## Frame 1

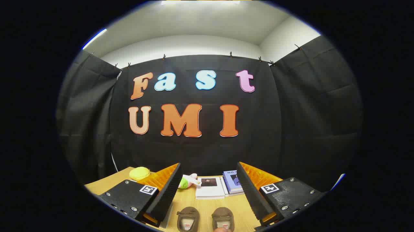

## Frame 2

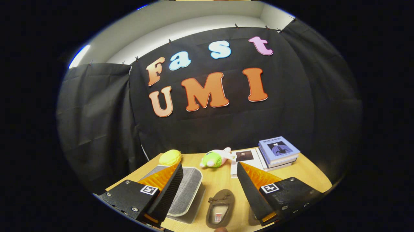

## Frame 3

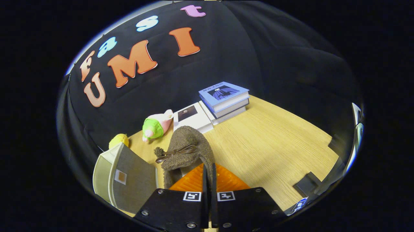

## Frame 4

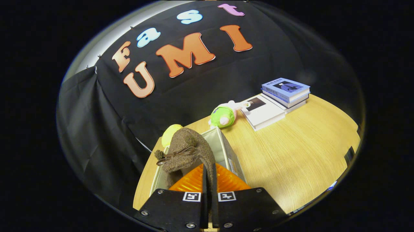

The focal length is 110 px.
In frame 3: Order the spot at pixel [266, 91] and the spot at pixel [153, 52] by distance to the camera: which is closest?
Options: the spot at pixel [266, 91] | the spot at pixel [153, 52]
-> the spot at pixel [153, 52]
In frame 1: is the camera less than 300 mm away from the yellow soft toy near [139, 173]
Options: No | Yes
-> No
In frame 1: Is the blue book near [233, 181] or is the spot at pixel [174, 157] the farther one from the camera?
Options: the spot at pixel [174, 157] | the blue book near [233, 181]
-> the spot at pixel [174, 157]
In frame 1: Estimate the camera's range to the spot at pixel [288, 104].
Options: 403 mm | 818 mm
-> 818 mm
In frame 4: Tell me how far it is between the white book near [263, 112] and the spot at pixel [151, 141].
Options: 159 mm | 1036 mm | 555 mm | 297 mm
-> 1036 mm
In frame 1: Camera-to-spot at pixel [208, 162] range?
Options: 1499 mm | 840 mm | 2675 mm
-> 840 mm
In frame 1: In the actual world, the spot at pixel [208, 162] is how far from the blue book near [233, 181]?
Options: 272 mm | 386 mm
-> 386 mm
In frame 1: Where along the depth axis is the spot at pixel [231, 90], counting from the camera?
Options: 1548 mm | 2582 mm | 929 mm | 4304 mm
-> 929 mm
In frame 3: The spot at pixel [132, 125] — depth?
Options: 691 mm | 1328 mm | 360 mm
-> 691 mm
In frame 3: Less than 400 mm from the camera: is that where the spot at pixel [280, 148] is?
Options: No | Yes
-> Yes
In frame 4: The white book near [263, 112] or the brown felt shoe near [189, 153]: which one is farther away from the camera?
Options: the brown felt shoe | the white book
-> the white book
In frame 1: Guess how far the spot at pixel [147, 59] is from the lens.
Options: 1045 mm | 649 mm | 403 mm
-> 1045 mm
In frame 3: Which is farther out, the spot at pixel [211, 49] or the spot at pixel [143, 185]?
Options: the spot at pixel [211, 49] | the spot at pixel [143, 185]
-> the spot at pixel [211, 49]
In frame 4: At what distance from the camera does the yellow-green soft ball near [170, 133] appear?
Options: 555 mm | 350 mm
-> 555 mm
